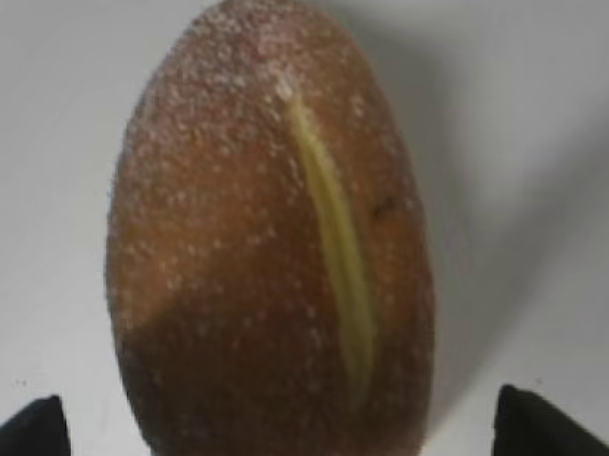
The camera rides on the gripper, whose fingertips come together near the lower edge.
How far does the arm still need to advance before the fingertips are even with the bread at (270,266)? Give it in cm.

1.0 centimeters.

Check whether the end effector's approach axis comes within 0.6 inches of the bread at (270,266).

No.

